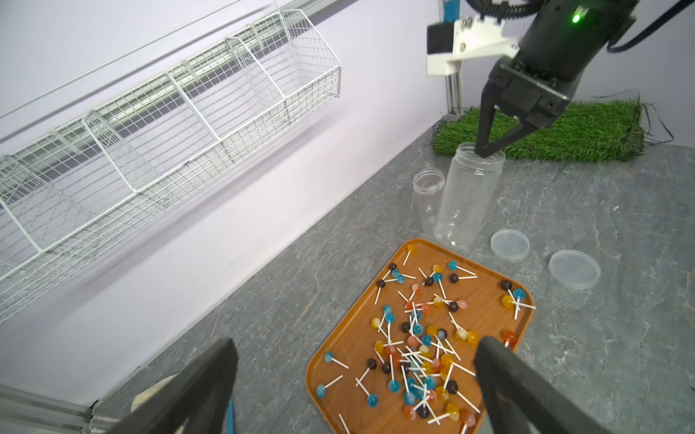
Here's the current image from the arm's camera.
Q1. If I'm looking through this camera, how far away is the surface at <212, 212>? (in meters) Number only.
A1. 0.534

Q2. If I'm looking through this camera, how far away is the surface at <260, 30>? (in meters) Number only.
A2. 0.435

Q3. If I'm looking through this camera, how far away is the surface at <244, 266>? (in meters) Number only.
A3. 0.615

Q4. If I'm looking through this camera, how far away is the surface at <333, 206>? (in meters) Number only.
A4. 0.693

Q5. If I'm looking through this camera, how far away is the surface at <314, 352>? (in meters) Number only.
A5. 0.408

